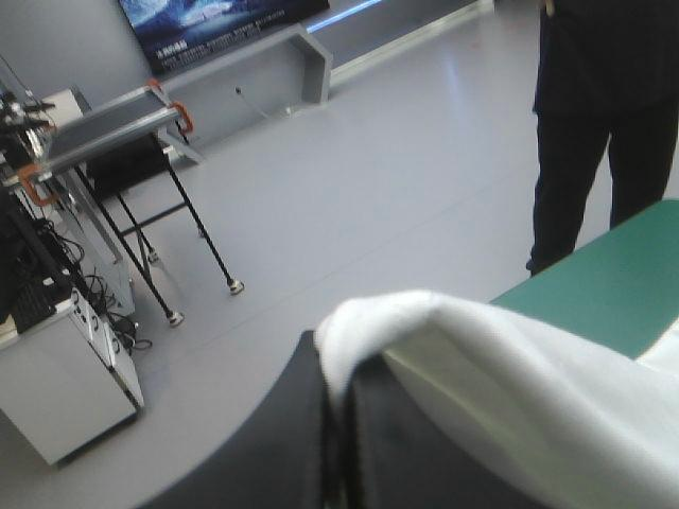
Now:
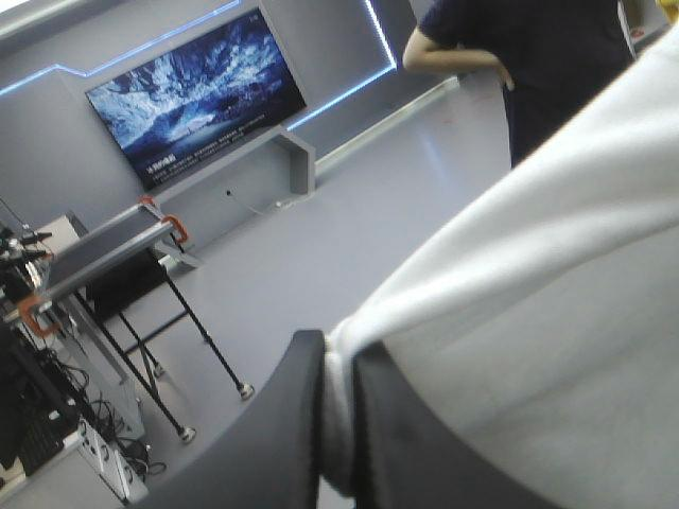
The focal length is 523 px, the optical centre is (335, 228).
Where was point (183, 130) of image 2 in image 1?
[197, 16]
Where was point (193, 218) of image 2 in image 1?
[200, 112]
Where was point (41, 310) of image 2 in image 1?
[41, 179]
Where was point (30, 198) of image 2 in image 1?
[35, 66]
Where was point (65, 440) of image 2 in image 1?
[57, 306]
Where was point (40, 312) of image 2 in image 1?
[40, 181]
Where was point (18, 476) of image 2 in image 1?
[10, 332]
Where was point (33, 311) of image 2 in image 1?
[32, 179]
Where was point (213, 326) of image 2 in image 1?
[210, 222]
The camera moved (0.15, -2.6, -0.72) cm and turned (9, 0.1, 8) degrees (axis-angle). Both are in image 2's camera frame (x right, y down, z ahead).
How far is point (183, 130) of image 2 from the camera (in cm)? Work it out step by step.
In image 1: (197, 16)
Lens distortion: small
With the camera's turn undone = (197, 16) rotated by (-9, -0.1, -8) degrees = (181, 126)
Disparity in y = 126 - 130 = -4 px, too small to triangulate
Depth by eye ≈ 433.2 cm
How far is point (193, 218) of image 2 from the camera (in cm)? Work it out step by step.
In image 1: (200, 112)
Lens distortion: small
With the camera's turn undone = (200, 112) rotated by (-9, -0.1, -8) degrees = (193, 215)
Disparity in y = 215 - 218 = -3 px, too small to triangulate
Depth by eye ≈ 481.3 cm
